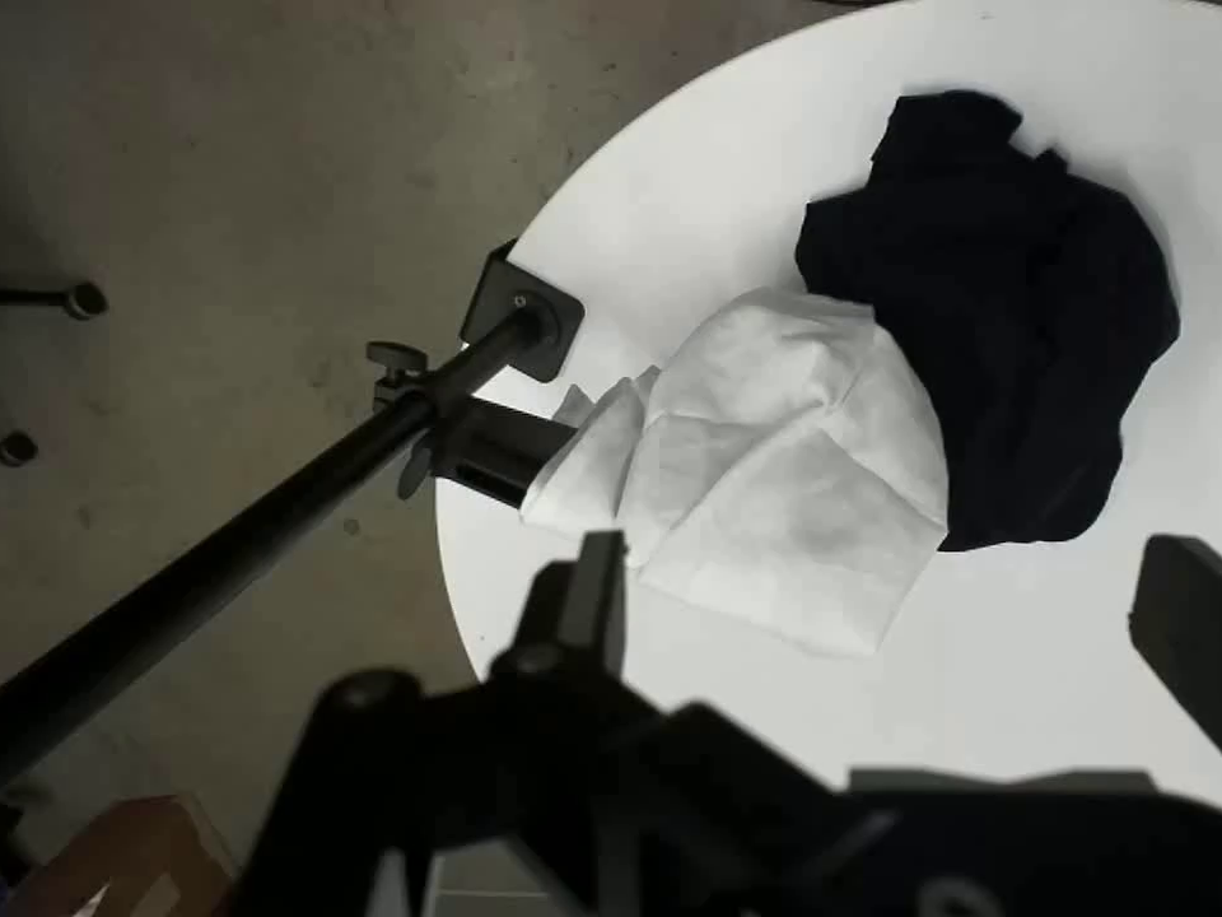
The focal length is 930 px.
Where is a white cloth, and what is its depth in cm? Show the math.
Position in the image: (754, 454)
Opposite edges: (612, 389), (944, 521)
Span in the image = √((944 - 612)² + (521 - 389)²) = 357 px
Physical span ≈ 21.0 cm
Distance = focal length · physical span / span in the image = 930 · 21.0 / 357 = 54.7 cm
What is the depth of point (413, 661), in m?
2.05
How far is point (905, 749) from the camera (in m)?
0.87
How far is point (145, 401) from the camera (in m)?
1.88
